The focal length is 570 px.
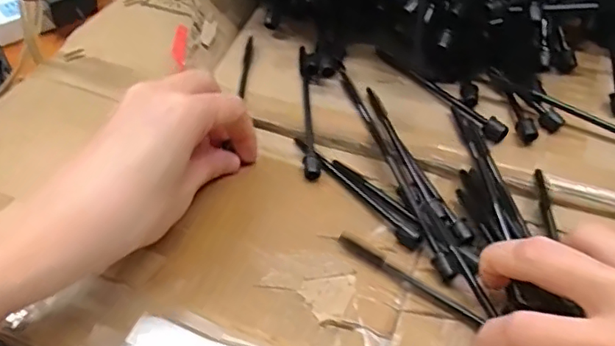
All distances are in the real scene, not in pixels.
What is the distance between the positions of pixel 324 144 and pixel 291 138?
0.84 inches

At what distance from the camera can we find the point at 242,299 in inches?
10.60

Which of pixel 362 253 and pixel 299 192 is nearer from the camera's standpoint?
pixel 362 253

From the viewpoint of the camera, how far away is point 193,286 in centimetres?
27.5

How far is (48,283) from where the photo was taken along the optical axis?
0.226 m

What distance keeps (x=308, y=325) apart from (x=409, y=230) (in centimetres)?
6.8

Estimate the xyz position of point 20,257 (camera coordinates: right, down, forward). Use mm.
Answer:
(-111, 33, 221)

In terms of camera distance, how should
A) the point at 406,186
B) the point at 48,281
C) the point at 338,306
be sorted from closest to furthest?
the point at 48,281 → the point at 338,306 → the point at 406,186

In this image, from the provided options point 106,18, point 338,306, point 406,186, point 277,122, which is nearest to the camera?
point 338,306

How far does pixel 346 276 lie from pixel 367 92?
4.85 inches

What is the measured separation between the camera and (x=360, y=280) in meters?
0.276

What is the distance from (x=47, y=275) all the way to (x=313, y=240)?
0.125 metres

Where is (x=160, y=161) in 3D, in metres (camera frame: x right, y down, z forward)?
(-0.063, -0.005, 0.244)

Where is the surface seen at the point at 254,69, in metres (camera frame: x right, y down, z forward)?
(-0.034, -0.066, 0.366)

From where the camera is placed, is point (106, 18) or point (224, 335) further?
point (106, 18)

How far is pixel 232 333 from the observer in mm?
252

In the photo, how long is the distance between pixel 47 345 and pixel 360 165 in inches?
7.20

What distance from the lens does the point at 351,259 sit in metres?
0.283

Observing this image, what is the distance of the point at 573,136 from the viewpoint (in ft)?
1.057

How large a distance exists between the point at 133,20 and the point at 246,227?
230 mm

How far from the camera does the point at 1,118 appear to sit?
1.175ft

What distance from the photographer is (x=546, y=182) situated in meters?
0.305

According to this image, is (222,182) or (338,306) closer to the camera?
(338,306)
